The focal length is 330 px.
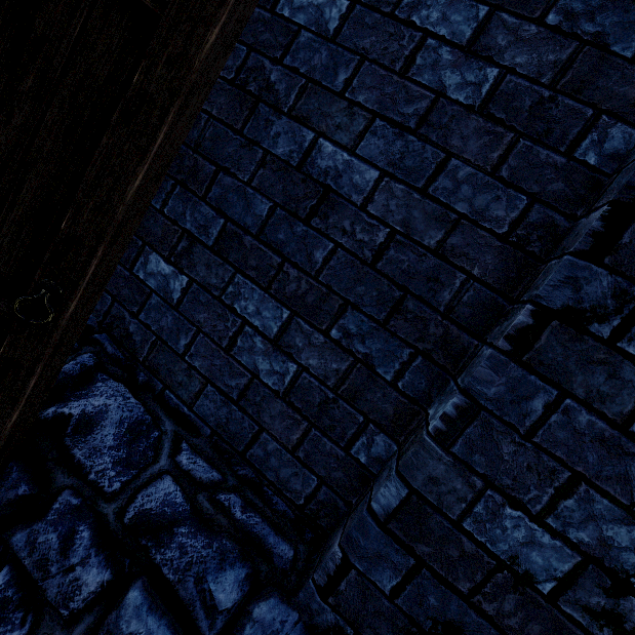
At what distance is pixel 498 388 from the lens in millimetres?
1057

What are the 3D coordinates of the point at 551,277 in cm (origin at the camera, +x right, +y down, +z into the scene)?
(75, -13, 104)

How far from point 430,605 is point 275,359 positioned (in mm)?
1084

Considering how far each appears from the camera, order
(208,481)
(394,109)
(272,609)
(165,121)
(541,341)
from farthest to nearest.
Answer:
(208,481)
(394,109)
(272,609)
(541,341)
(165,121)

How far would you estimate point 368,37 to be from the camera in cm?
145

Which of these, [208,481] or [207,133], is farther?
[207,133]

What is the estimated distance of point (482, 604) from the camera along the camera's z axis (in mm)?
1079

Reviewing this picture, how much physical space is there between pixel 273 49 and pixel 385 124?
697 millimetres

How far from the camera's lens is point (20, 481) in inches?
54.0

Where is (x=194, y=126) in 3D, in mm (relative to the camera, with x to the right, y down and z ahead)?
(-645, -1000, 1715)

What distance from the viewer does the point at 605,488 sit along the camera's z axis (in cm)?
98

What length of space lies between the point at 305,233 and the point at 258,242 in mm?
247

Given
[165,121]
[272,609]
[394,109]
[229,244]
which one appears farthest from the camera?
[229,244]

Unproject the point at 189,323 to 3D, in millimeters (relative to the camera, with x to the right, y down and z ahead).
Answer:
(-676, 32, 1737)

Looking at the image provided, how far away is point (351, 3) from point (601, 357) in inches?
69.3

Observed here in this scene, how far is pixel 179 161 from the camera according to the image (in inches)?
68.7

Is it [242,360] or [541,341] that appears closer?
[541,341]

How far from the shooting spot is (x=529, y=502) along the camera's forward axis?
103 cm

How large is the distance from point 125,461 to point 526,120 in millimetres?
2212

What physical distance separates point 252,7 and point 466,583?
6.57 ft

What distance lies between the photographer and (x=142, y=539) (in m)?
1.35

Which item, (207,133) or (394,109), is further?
(207,133)

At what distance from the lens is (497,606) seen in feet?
3.50
